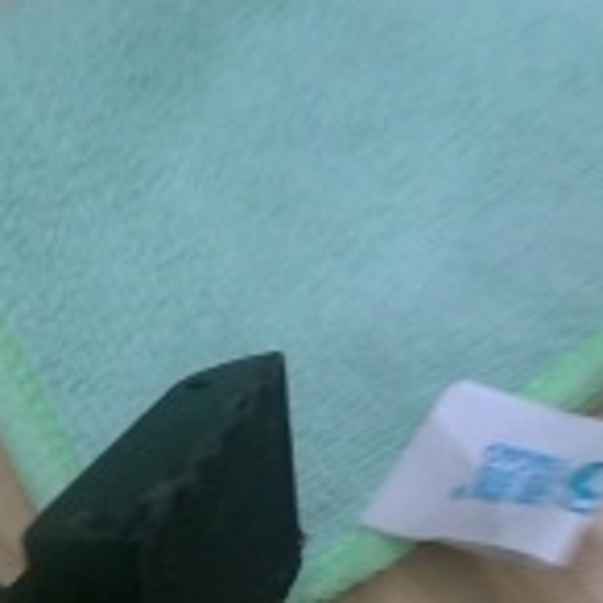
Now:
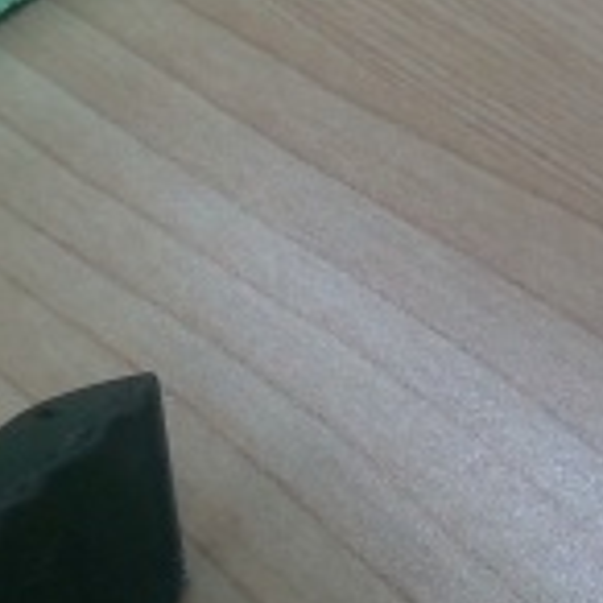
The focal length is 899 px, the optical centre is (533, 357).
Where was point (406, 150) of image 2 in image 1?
out of view
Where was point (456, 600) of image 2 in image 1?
out of view
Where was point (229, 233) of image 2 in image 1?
out of view
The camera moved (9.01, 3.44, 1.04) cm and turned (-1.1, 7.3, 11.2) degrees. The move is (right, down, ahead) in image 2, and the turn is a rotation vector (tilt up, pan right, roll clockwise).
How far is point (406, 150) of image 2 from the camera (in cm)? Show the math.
In image 1: out of view, so can't triangulate
Estimated depth ≈ 12.1 cm
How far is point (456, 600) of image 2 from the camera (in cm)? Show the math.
In image 1: out of view, so can't triangulate
Estimated depth ≈ 9.4 cm
